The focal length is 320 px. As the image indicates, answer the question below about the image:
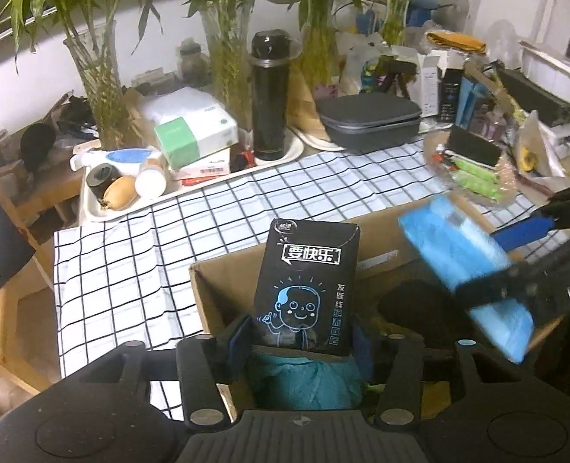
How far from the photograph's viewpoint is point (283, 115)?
0.555m

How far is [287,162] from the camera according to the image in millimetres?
597

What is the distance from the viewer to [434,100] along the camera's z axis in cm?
69.0

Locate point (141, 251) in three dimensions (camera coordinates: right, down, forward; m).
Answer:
(-0.217, 0.028, 0.449)

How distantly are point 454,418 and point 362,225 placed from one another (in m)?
0.218

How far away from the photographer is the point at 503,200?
52.2 cm

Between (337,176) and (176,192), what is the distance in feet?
0.933

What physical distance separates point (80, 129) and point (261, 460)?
3.004 feet

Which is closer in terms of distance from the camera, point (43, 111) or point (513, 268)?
point (513, 268)

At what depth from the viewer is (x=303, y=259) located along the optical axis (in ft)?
0.523

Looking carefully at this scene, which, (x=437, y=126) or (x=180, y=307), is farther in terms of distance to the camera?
(x=437, y=126)

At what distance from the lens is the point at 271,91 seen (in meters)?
0.506

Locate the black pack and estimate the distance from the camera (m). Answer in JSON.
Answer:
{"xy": [308, 288], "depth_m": 0.150}

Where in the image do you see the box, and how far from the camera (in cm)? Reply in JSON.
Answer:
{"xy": [218, 280], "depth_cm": 24.2}

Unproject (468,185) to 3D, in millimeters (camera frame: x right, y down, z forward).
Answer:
(338, -90, 522)

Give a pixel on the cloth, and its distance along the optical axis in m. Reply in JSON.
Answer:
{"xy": [140, 254], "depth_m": 0.446}

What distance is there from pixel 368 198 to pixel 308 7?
460mm

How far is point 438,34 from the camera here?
2.456 feet

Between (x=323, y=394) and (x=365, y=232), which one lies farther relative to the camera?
(x=365, y=232)

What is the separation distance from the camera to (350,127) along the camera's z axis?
56.0 cm
